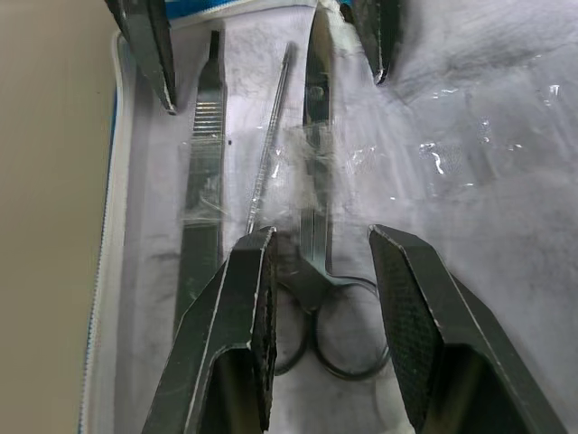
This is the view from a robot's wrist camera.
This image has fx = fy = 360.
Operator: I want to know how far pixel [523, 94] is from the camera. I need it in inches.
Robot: 4.4 inches
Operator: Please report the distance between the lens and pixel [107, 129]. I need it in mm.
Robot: 131 millimeters
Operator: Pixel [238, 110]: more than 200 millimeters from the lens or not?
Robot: no
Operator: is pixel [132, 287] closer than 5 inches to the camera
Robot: yes
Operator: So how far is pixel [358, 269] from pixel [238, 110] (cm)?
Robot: 6.8 centimeters
